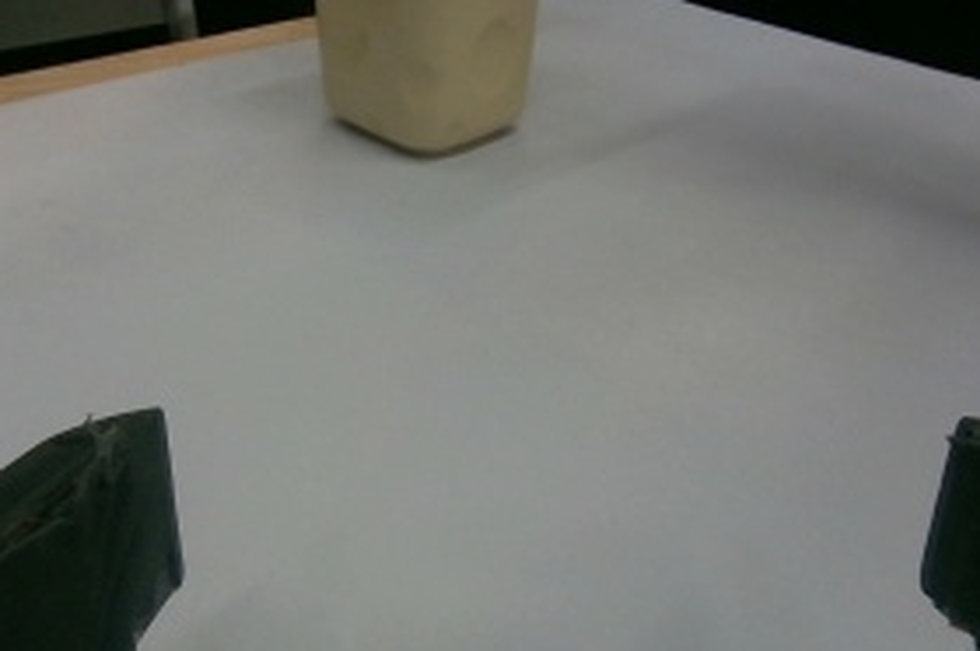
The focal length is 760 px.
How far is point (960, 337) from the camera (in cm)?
27.8
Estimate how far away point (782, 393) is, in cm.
24.6
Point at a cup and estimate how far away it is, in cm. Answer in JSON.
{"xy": [428, 61], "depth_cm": 32.6}
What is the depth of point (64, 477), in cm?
7.0
